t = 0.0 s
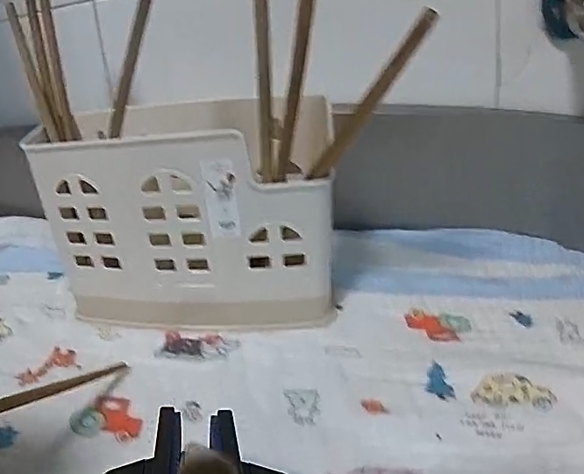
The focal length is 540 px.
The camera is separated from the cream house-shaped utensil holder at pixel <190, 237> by 0.332 m.
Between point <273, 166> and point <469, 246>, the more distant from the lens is point <469, 246>.
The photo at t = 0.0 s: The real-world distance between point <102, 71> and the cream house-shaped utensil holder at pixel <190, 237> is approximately 0.209 m.
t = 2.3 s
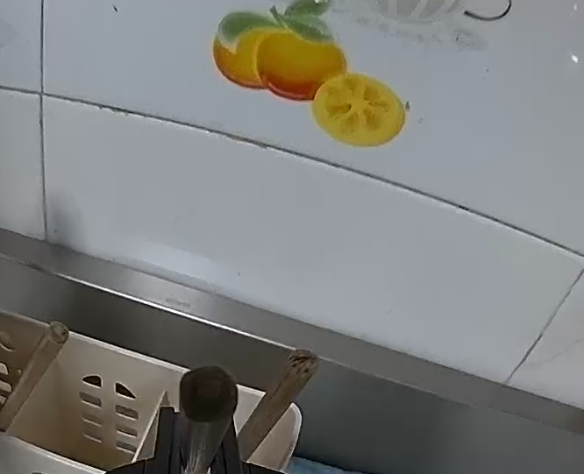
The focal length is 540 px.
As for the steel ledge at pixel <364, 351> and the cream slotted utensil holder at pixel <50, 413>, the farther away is the steel ledge.
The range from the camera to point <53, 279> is 0.325 m.
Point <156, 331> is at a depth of 0.333 m.
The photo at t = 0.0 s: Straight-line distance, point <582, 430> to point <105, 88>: 0.450 m.
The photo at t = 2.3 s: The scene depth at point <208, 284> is 0.341 m.
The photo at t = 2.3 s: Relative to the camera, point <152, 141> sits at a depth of 0.291 m.
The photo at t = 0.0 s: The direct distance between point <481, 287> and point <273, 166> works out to 0.198 m.
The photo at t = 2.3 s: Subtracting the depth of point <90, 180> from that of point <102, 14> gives -0.059 m.
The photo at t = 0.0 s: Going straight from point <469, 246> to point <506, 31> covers 0.182 m.
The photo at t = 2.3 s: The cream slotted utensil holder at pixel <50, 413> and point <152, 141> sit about 0.163 m from each other.
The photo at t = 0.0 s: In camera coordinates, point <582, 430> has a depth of 0.271 m.
